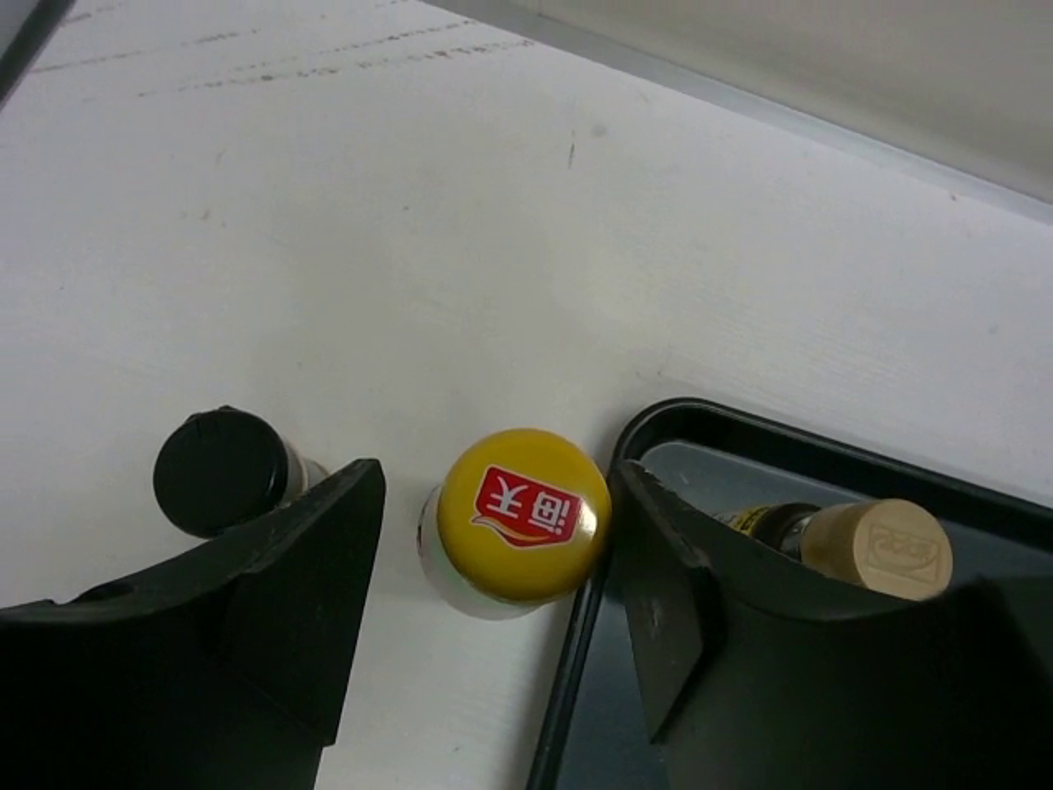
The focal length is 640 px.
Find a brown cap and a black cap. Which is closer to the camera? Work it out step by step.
Brown cap: pixel (886, 547), depth ≈ 16.2 cm
Black cap: pixel (221, 469), depth ≈ 19.9 cm
Depths: 16.2 < 19.9
Closer to the camera: brown cap
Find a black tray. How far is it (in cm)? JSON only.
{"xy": [726, 460], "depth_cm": 32.1}
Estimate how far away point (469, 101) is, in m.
0.362
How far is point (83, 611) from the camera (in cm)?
6.3
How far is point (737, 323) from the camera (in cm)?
34.1
